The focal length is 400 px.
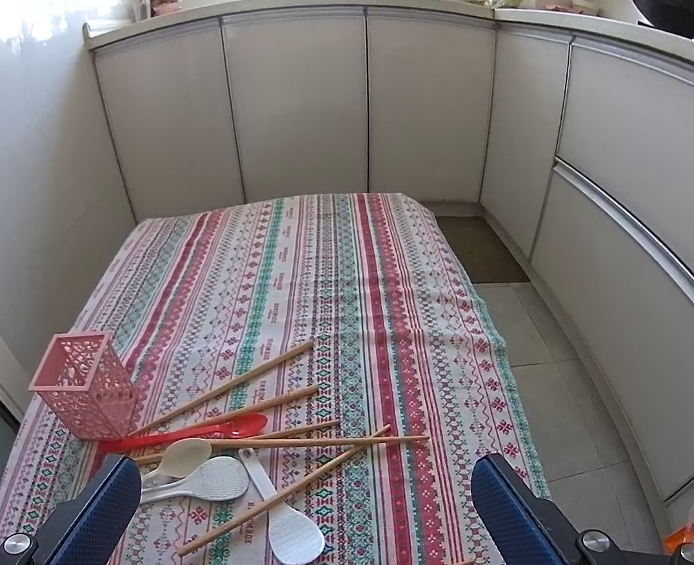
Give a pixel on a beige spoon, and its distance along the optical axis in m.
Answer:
(186,455), 0.333 m

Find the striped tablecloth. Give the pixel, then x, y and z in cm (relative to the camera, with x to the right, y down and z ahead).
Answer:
[308, 270], at (-5.8, -1.9, 60.4)

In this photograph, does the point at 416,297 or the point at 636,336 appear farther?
the point at 636,336

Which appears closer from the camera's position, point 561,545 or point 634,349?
point 561,545

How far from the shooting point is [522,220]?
1.078 m

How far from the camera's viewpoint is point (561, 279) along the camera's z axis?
35.78 inches

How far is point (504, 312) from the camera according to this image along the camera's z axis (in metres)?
1.017

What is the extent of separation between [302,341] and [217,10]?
987mm

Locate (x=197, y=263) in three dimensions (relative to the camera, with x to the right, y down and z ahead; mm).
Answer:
(-245, -36, 626)

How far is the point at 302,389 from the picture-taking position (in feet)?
1.357

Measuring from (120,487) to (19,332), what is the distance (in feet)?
2.577

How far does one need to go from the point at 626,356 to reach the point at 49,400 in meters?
0.949

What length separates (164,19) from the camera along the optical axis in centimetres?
86.2

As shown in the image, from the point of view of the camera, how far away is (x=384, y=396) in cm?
41.5

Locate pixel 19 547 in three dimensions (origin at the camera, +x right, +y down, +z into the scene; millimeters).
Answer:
(-68, 52, 47)

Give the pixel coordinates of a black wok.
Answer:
(682, 6)

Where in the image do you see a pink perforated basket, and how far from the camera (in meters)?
(86, 385), 0.291 meters

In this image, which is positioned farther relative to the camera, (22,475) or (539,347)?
(539,347)

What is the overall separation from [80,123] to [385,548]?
118.5 cm

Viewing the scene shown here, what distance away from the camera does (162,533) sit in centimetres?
27.8

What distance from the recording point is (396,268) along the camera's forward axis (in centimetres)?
60.6
